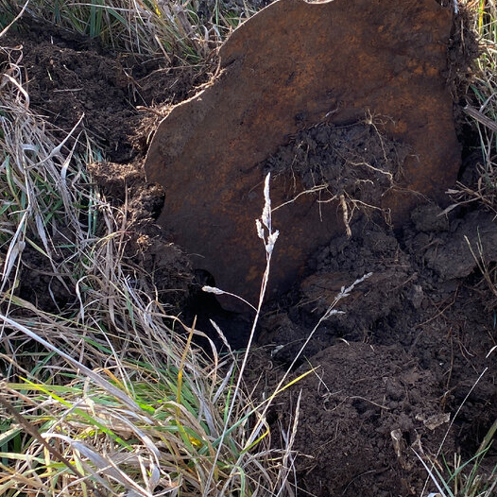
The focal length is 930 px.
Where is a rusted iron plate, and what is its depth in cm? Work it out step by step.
Location: (311, 128)
Edges: (181, 247), (449, 4)
Apparent span = sqrt((449 - 181)^2 + (247 - 4)^2) = 362 px
True span ≈ 56.0 cm
Depth = focal length * true span / apparent span = 930 * 56.0 / 362 = 143.9 cm
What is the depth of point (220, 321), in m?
1.505
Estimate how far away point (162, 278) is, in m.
1.410
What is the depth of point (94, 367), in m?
1.313
